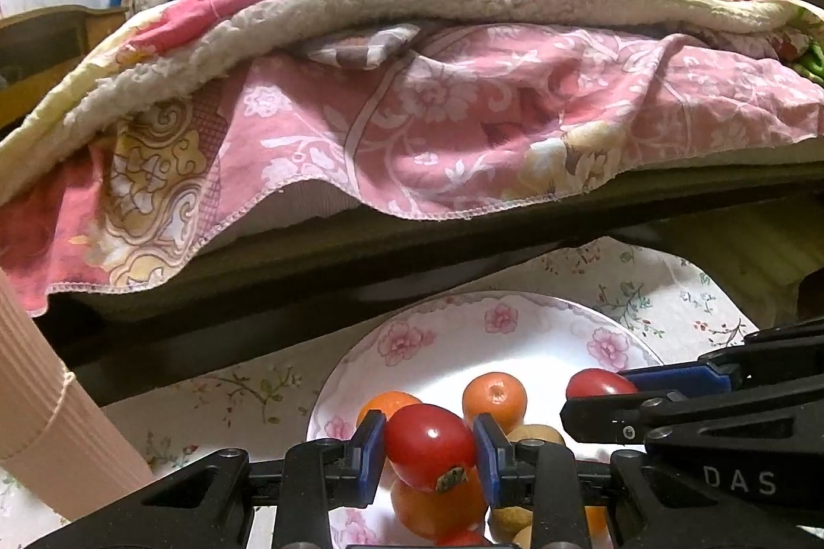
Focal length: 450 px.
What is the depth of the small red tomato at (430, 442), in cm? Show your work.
Physical size ≈ 2.8 cm
Edge pixels: (430, 404), (430, 491)
Size in the image = 491 - 404 = 87 px
Depth = focal length · physical size / size in the image = 450 · 2.8 / 87 = 14.5 cm
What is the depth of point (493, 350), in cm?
24.9
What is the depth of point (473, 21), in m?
0.213
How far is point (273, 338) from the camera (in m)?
0.239
